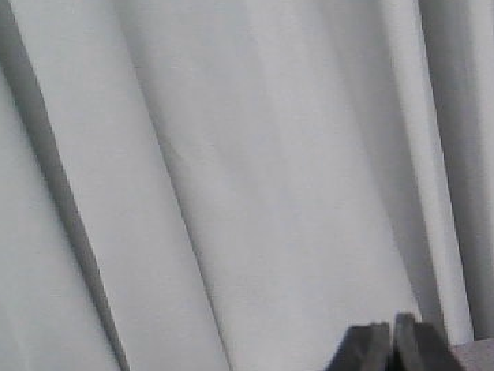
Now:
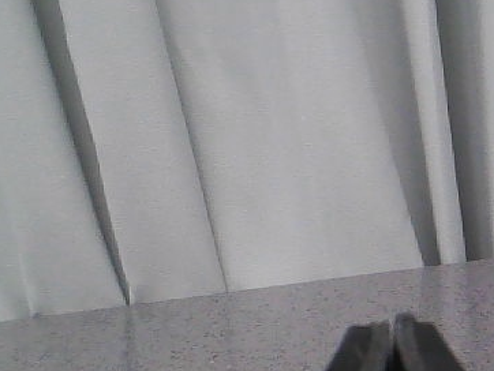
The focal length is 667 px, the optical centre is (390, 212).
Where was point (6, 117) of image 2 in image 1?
[3, 234]
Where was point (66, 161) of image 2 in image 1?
[66, 271]
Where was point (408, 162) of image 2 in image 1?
[411, 244]
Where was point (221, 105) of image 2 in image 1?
[220, 201]
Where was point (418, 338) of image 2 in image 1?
on the gripper
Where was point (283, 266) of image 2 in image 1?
[290, 356]
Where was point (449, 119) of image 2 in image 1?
[451, 198]
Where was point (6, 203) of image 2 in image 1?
[9, 317]
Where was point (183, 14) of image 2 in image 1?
[177, 114]
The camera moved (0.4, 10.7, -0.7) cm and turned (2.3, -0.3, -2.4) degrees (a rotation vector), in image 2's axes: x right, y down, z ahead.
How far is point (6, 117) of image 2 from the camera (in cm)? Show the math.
In image 1: (3, 234)
Lens distortion: small
With the camera's turn undone = (3, 234) rotated by (-2.3, 0.3, 2.4) degrees = (6, 245)
Shift in y = 245 − 117 = 128 px
Pixels from centre = 245 − 212 = 33 px
Depth = (focal length × move down − pixels from centre × move ahead) ÷ shift = (667 × 10.7 − 33 × (-0.7)) ÷ 128 = (7136.9 − (-23.1)) ÷ 128 = 7160 ÷ 128 = 55.9 cm
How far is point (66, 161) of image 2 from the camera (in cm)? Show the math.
In image 1: (66, 271)
Lens distortion: small
With the camera's turn undone = (66, 271) rotated by (-2.3, 0.3, 2.4) degrees = (66, 284)
Shift in y = 284 − 161 = 123 px
Pixels from centre = 284 − 212 = 72 px
Depth = (focal length × move down − pixels from centre × move ahead) ÷ shift = (667 × 10.7 − 72 × (-0.7)) ÷ 123 = (7136.9 − (-50.4)) ÷ 123 = 7187.3 ÷ 123 = 58.4 cm
